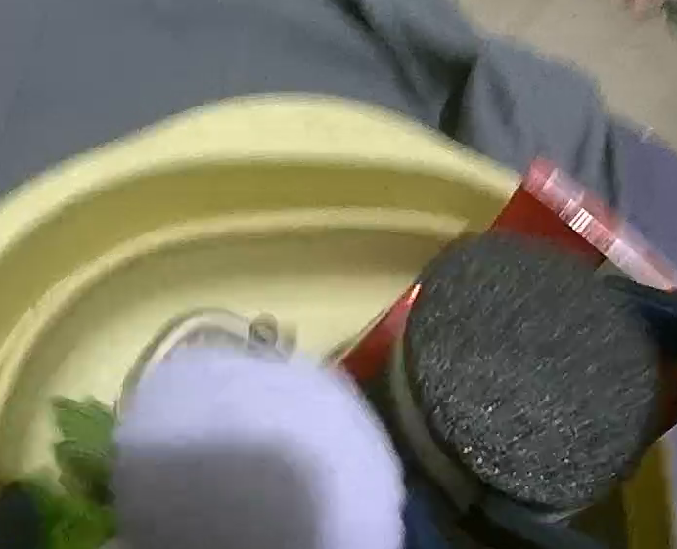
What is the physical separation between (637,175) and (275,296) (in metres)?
0.27

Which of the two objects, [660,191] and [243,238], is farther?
[660,191]

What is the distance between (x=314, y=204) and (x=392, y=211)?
0.03 m

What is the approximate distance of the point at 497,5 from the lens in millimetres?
1306

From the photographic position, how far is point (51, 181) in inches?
6.02

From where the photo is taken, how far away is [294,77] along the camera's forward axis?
0.796 ft

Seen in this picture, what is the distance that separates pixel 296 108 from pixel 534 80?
179 millimetres

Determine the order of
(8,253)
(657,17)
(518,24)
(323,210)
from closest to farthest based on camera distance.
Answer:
(8,253)
(323,210)
(518,24)
(657,17)

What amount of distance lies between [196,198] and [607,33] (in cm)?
175.2

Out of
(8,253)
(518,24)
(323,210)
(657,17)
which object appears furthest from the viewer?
(657,17)

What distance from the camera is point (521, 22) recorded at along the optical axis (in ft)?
4.33

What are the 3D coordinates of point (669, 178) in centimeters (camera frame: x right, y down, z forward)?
(23.0, -7.0, 36.3)

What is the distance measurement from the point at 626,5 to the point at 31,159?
2123 millimetres

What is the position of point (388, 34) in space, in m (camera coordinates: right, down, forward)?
(0.027, -0.113, 0.267)

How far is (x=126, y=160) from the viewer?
163 millimetres

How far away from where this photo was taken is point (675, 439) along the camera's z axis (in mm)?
281

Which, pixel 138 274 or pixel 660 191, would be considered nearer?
pixel 138 274

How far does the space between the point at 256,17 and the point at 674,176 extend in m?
0.30

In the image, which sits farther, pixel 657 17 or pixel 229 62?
pixel 657 17

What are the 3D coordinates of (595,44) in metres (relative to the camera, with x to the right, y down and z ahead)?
(0.729, -0.638, 1.463)

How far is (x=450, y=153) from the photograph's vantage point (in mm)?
219

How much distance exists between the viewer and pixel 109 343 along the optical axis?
16.9cm

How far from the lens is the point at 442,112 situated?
0.855 ft
